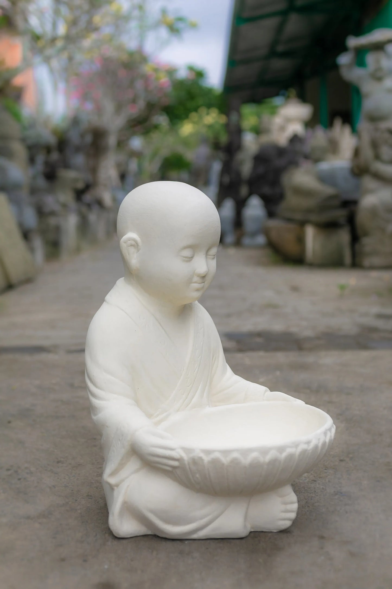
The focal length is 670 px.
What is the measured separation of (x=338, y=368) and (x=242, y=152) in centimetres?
1382

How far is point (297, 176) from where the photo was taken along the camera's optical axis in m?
9.34

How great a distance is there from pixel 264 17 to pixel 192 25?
4.41 metres

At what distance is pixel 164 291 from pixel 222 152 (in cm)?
1233

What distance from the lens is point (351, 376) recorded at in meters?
3.83

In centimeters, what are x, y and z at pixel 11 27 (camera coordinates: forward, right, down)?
(1825, -505, -728)

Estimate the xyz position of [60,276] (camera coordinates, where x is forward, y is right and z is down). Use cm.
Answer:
(880, -178, -23)

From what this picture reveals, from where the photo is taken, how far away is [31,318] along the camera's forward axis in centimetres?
579

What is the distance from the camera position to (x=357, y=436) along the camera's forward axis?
2.86 metres

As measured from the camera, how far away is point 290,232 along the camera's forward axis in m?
9.38

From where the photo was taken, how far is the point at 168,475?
193 centimetres

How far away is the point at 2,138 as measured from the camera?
31.6 ft

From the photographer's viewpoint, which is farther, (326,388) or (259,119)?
(259,119)

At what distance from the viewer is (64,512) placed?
7.22 ft

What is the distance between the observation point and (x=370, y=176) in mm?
8570

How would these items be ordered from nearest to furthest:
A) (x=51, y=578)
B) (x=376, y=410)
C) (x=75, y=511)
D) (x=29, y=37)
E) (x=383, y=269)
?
(x=51, y=578) → (x=75, y=511) → (x=376, y=410) → (x=383, y=269) → (x=29, y=37)

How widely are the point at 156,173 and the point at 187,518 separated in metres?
37.4

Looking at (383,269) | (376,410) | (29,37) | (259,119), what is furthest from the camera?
(259,119)

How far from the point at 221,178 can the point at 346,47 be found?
5.13 m

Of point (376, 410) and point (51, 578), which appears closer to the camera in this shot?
point (51, 578)

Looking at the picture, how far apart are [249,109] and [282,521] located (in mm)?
39563

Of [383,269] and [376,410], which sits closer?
[376,410]

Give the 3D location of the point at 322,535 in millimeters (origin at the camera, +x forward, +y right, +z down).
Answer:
(2021, 383, 727)
